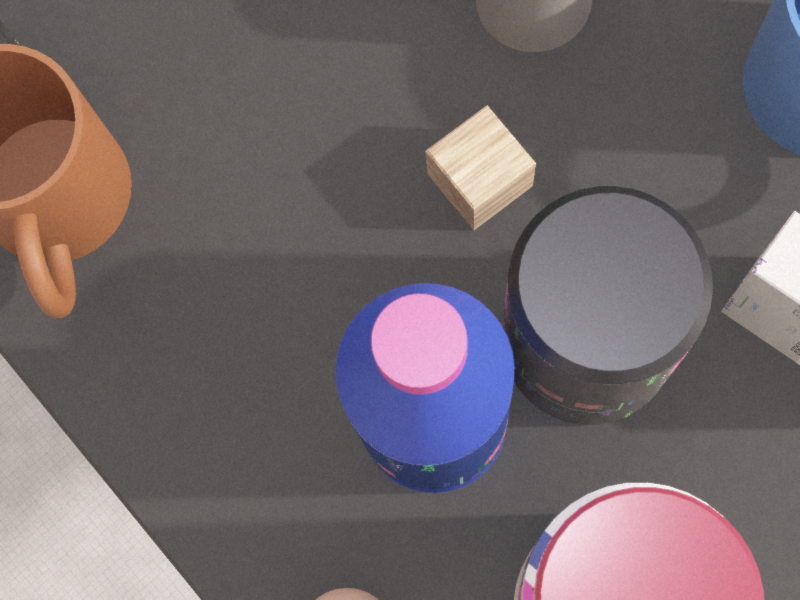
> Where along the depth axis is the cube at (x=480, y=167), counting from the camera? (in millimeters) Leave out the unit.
605
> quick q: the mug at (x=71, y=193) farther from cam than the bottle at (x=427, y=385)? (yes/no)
Yes.
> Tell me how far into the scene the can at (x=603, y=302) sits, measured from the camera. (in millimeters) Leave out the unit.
511
